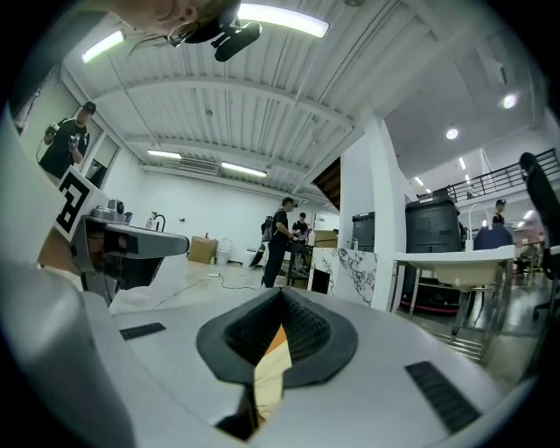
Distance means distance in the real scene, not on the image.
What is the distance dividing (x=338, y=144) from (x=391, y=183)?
1.492 meters

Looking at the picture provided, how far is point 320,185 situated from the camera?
366.2cm

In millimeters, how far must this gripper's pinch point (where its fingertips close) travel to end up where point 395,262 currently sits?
932

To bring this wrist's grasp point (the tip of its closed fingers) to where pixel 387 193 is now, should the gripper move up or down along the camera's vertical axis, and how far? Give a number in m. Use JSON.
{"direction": "up", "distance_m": 0.334}

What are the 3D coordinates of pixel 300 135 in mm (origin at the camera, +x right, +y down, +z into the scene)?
(356, -1748, 2325)

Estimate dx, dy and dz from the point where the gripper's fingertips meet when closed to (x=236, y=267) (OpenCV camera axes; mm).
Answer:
(-1349, 1254, 3560)

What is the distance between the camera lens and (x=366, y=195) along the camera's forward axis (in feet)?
6.999

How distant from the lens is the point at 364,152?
7.724 feet

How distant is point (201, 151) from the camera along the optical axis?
10.276 ft

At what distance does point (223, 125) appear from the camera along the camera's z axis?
2.241 meters

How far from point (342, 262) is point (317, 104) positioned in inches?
86.57

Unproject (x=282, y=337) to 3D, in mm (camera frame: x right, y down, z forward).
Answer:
(-2, 495, 465)

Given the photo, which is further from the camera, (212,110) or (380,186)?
(212,110)

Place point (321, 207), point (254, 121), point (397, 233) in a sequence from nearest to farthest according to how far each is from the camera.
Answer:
point (397, 233)
point (254, 121)
point (321, 207)

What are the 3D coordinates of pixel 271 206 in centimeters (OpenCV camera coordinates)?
(-38.9, -57.5, 464.2)

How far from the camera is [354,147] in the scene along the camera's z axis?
2.323m

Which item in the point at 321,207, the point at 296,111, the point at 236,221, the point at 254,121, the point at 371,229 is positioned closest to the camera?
the point at 371,229

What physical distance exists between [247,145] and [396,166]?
2.975 m

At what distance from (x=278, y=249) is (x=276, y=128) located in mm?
2278

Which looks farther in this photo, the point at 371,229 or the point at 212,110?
the point at 212,110

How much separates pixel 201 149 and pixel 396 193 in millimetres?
3861

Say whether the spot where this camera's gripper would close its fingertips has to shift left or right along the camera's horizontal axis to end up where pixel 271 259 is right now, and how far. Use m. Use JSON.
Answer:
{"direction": "left", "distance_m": 0.162}

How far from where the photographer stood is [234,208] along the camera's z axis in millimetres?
4263

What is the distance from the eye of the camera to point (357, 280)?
95.3 centimetres

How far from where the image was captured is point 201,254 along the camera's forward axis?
315.7cm

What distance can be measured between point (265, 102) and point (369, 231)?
252.0cm

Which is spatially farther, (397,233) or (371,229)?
(371,229)
